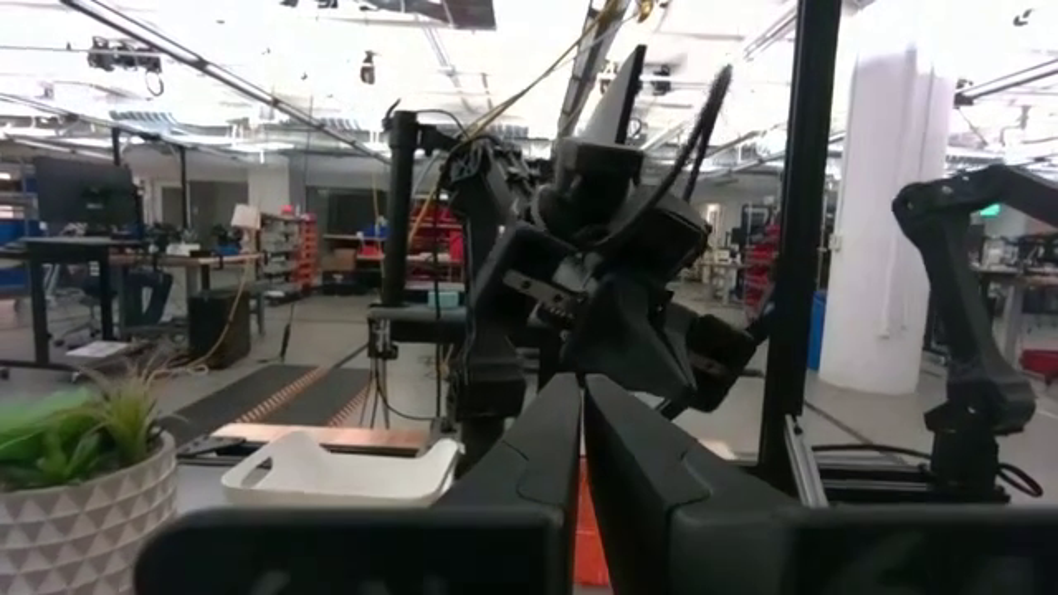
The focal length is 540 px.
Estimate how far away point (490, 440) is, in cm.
64.2
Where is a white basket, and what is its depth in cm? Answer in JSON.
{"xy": [314, 478], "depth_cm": 59.0}
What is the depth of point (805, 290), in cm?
64.5
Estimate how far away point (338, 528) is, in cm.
3.5
